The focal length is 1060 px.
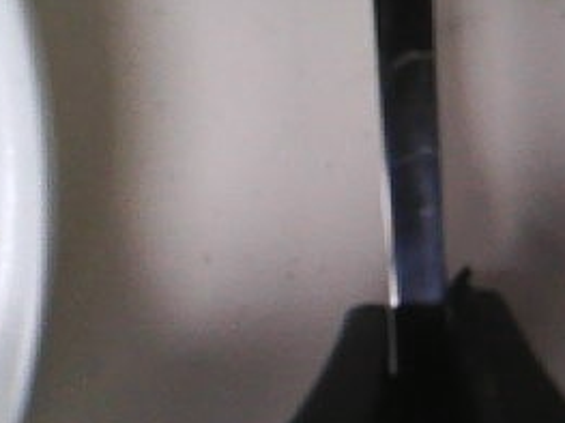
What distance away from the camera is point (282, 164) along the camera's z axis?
13.3 centimetres

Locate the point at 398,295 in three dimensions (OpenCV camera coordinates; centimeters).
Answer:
(1.4, 1.0, 12.9)

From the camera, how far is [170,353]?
0.457 ft

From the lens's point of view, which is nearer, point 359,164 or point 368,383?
point 368,383

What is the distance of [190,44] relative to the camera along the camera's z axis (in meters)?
0.13

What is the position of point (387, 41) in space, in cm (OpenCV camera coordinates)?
(1.3, -2.0, 12.6)

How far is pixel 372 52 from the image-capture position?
0.13 metres

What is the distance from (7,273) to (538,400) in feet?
0.24

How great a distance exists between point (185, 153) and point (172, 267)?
0.047 ft

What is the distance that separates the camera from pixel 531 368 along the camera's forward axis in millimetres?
96

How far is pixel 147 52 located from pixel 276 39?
0.054 feet

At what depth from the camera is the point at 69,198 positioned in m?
0.14

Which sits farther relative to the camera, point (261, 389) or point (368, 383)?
point (261, 389)

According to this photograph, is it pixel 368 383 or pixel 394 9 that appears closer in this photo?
pixel 368 383

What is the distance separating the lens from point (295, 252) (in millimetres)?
134

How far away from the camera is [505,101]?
0.13 metres

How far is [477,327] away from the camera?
4.14 inches

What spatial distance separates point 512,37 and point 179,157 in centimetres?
4.4

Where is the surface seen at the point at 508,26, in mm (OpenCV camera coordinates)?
(27, -22, 125)

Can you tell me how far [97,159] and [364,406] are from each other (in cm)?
6.0

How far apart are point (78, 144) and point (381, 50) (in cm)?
4.1
